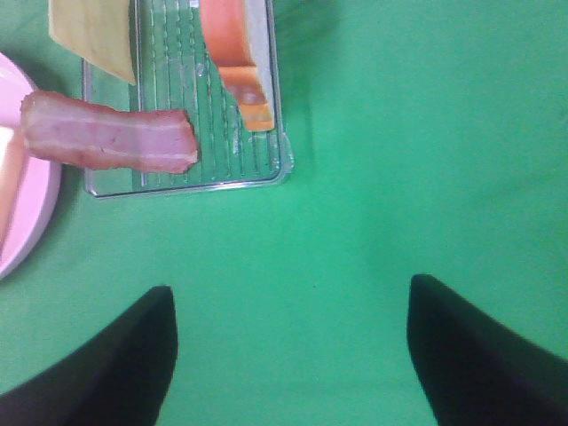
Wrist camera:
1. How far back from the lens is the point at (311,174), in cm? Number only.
31.9
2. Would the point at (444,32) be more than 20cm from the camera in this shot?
yes
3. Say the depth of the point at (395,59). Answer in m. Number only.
0.319
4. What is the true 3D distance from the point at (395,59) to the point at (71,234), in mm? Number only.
277
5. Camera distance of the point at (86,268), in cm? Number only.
34.0
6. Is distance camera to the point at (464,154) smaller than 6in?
no
